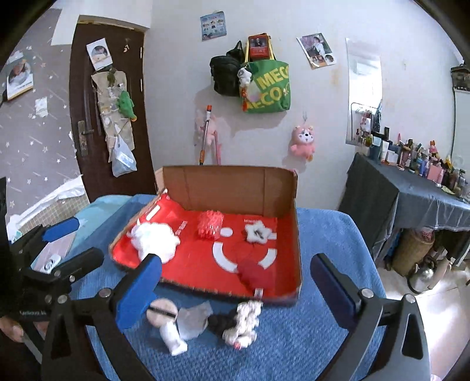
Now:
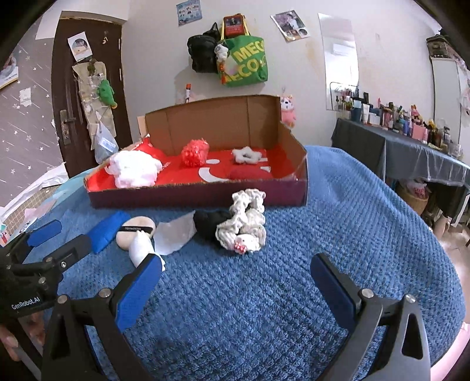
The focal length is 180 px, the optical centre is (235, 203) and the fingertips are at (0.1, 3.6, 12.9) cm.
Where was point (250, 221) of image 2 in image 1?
[247, 326]
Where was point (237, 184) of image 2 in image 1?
[241, 298]
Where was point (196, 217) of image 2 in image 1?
[210, 320]
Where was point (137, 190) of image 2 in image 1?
[161, 280]
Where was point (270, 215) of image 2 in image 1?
[265, 315]
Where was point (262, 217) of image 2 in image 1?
[257, 321]
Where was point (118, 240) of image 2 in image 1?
[148, 318]
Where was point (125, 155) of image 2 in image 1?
[146, 230]
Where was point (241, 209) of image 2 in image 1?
[242, 320]
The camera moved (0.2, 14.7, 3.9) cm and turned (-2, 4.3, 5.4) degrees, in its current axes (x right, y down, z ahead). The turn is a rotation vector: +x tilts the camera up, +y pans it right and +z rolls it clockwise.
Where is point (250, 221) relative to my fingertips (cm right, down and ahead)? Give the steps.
Same point in image 1: (247, 326)
Lens distortion: too large to triangulate
Depth ≈ 17.5 cm
Right of the camera = (x − centre x) × depth ÷ focal length = (250 − 235) × 17.5 ÷ 180 = 1.5 cm
Down from the camera = (y − centre y) × depth ÷ focal length = (221 − 203) × 17.5 ÷ 180 = 1.8 cm
From the fingertips = (right, down, depth) − fingertips = (1.5, 1.8, 17.5) − (0.1, 3.6, 12.9) = (1.4, -1.8, 4.6) cm
Between the fingers? no
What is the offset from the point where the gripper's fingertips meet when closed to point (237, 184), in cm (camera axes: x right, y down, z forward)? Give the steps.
Same point in image 1: (241, 298)
Lens distortion: too large to triangulate
Depth ≈ 19.9 cm
Right of the camera = (x − centre x) × depth ÷ focal length = (237 − 235) × 19.9 ÷ 180 = 0.2 cm
Down from the camera = (y − centre y) × depth ÷ focal length = (184 − 203) × 19.9 ÷ 180 = -2.1 cm
From the fingertips = (right, down, depth) − fingertips = (0.2, -2.1, 19.9) − (0.1, 3.6, 12.9) = (0.1, -5.7, 7.0) cm
Between the fingers? no
